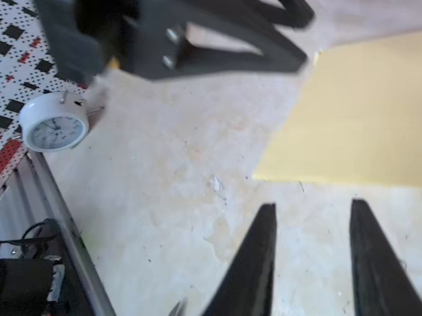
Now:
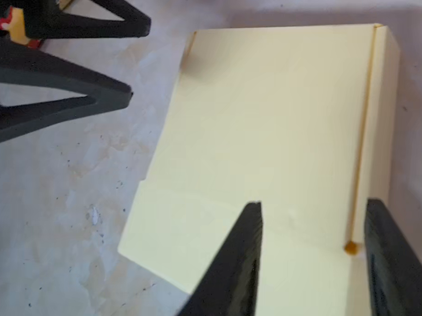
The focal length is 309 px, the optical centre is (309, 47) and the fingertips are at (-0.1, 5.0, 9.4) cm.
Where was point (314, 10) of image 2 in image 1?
[419, 25]
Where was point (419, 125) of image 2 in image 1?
out of view
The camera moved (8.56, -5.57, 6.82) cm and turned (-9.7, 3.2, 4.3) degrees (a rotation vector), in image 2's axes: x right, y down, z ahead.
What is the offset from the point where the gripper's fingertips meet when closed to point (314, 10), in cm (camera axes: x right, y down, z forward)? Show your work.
In image 1: (419, 25)
Lens distortion: small
With the camera's turn undone = (419, 25) rotated by (9.7, -3.2, -4.3) degrees = (399, -36)
Parallax in x = 399 - 314 = 85 px
Pixels from centre = 399 - 309 = 90 px
Depth = (focal length * move right - pixels from centre * move ahead) / parallax = (309 * 8.56 - 90 * 6.82) / 85 = (2645.04 - 613.8) / 85 = 2031.24 / 85 = 23.9 cm
Right of the camera ≈ 0.4 cm
Down from the camera ≈ -2.6 cm
Offset = (right, down, depth) - fingertips = (0.4, -2.6, 23.9) - (-0.1, 5.0, 9.4) = (0.5, -7.6, 14.5) cm
Between the fingers? no
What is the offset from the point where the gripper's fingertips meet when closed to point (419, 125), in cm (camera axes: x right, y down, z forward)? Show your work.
In image 1: out of view, so can't triangulate
Depth ≈ 17.9 cm
Right of the camera ≈ 6.4 cm
Down from the camera ≈ 4.3 cm
Offset = (right, down, depth) - fingertips = (6.4, 4.3, 17.9) - (-0.1, 5.0, 9.4) = (6.5, -0.7, 8.5) cm
Between the fingers? no
